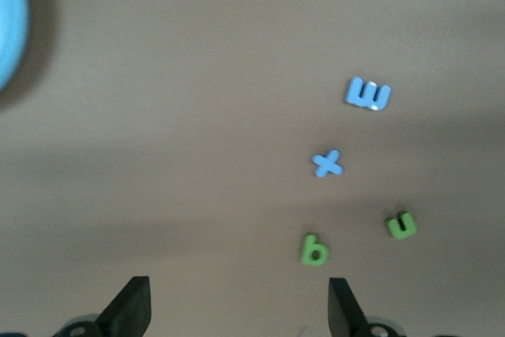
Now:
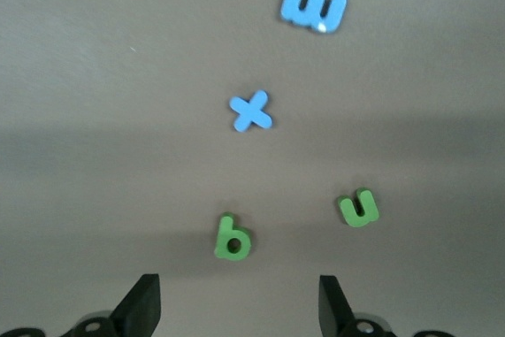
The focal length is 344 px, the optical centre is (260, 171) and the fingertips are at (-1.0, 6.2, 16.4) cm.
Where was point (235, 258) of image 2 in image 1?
[316, 264]
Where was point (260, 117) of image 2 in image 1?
[334, 167]
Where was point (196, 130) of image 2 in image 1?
[289, 177]
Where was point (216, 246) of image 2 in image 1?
[302, 256]
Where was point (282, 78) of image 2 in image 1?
[348, 140]
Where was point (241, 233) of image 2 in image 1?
[320, 246]
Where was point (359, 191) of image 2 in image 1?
[401, 213]
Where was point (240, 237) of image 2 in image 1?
[319, 249]
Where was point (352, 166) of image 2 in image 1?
[395, 197]
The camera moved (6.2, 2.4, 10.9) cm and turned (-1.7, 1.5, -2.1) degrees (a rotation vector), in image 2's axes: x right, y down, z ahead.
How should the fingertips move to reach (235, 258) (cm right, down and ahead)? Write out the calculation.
In image 1: (316, 264)
Lens distortion: small
With the camera's turn undone = (316, 264) rotated by (1.7, -1.5, 2.1) degrees = (303, 255)
Parallax in x = 303 − 235 = 68 px
Pixels from centre = 303 − 260 = 43 px
Depth = (focal length × move right − pixels from centre × move ahead) / parallax = (344 × 6.2 − 43 × 10.9) / 68 = (2132.8 − 468.7) / 68 = 1664.1 / 68 = 24.5 cm
Right of the camera = (x − centre x) × depth / focal length = (235 − 260) × 24.5 / 344 = -1.8 cm
Down from the camera = (y − centre y) × depth / focal length = (258 − 171) × 24.5 / 344 = 6.2 cm
Offset = (right, down, depth) − fingertips = (-1.8, 6.2, 24.5) − (-1.0, 6.2, 16.4) = (-0.8, 0.0, 8.1) cm
Would the fingertips close on that exact spot? no
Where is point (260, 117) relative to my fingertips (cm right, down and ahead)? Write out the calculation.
In image 1: (334, 167)
Lens distortion: small
With the camera's turn undone = (334, 167) rotated by (1.7, -1.5, 2.1) degrees = (325, 159)
Parallax in x = 325 − 260 = 65 px
Pixels from centre = 325 − 260 = 65 px
Depth = (focal length × move right − pixels from centre × move ahead) / parallax = (344 × 6.2 − 65 × 10.9) / 65 = (2132.8 − 708.5) / 65 = 1424.3 / 65 = 21.9 cm
Right of the camera = (x − centre x) × depth / focal length = (260 − 260) × 21.9 / 344 = 0.0 cm
Down from the camera = (y − centre y) × depth / focal length = (117 − 171) × 21.9 / 344 = -3.4 cm
Offset = (right, down, depth) − fingertips = (0.0, -3.4, 21.9) − (-1.0, 6.2, 16.4) = (1.0, -9.6, 5.5) cm
Would the fingertips close on that exact spot? no
